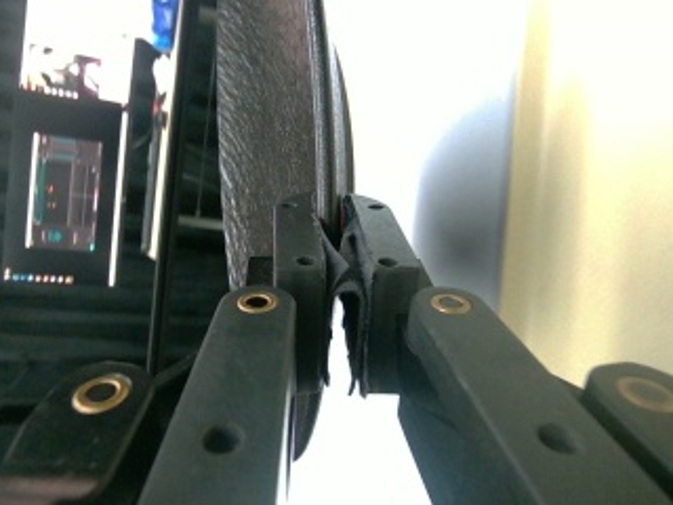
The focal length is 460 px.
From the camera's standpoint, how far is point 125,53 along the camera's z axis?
1514mm

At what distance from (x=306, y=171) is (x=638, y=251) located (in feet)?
0.389

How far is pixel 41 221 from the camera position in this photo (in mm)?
1446

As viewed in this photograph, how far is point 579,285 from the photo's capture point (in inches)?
7.27

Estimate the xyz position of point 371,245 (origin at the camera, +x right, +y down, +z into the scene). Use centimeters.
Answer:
(0.7, -0.2, 9.5)

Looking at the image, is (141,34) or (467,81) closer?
(467,81)

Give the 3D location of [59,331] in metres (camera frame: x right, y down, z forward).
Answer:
(-1.137, 0.324, 1.779)

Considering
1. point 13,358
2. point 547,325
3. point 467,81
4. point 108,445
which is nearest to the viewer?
point 108,445

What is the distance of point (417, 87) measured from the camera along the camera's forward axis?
1.018 ft

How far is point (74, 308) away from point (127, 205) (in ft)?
1.856

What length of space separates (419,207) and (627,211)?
135 mm

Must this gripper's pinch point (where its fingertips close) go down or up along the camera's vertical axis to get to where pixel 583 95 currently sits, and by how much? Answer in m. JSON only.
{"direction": "up", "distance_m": 0.071}

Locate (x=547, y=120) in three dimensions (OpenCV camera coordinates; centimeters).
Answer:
(9.1, -5.7, 20.6)

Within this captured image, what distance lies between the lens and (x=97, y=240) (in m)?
1.516

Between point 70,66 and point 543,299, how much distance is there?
5.657 ft

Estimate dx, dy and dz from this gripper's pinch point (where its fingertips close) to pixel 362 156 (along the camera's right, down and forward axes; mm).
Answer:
(20, -85, 261)

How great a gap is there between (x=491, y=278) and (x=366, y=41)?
0.821ft

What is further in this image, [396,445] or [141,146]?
[141,146]

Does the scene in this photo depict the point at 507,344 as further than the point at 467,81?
No

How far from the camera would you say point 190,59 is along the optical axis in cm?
117.0

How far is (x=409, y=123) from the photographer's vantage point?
1.041 ft

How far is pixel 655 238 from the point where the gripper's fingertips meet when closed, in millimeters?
118

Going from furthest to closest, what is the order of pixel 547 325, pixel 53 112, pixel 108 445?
1. pixel 53 112
2. pixel 547 325
3. pixel 108 445

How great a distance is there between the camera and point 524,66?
0.700 ft

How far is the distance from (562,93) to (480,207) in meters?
0.066

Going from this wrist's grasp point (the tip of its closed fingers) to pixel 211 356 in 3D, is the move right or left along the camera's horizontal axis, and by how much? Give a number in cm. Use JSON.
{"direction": "left", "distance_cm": 1.8}

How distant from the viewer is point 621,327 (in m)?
0.169
